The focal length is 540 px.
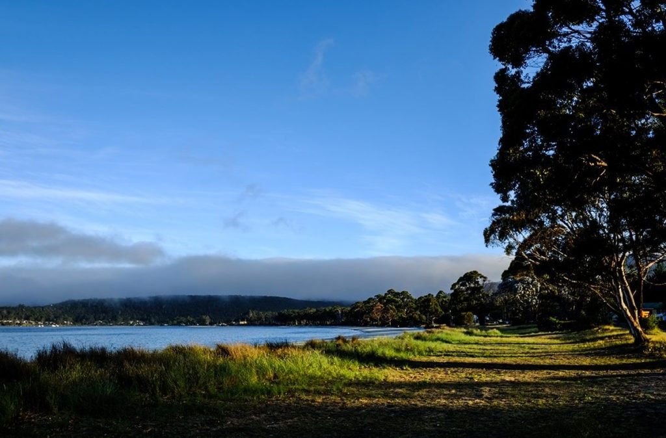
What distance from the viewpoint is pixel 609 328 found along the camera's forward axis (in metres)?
33.8

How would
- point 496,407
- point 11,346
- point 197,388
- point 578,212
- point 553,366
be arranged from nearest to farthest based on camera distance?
1. point 496,407
2. point 197,388
3. point 553,366
4. point 578,212
5. point 11,346

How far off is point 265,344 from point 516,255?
48.9 ft

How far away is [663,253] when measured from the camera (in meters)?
19.7

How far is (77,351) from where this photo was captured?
587 inches

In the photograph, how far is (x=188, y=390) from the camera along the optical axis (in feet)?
34.6

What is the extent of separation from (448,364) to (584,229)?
8.41 meters

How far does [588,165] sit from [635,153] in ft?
3.29

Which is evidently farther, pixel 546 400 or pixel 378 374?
pixel 378 374

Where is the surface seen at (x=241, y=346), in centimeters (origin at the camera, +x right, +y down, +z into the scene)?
(-316, 439, 1866)

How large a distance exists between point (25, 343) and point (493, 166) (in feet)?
131

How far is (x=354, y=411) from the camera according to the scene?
8.72 m

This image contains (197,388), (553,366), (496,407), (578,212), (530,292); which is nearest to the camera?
(496,407)

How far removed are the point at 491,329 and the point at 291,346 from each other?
41668mm

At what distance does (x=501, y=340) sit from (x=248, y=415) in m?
29.7

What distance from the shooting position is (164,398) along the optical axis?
9.87 meters

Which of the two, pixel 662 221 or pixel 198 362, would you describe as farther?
pixel 662 221

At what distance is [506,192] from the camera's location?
734 inches

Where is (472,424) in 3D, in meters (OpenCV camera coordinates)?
(1.93, 2.84, 7.49)

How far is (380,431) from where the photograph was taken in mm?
7125

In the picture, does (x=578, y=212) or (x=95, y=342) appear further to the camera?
(x=95, y=342)

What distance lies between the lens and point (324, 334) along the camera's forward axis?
212 feet

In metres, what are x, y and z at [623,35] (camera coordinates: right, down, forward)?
(5.38, -3.41, 10.02)
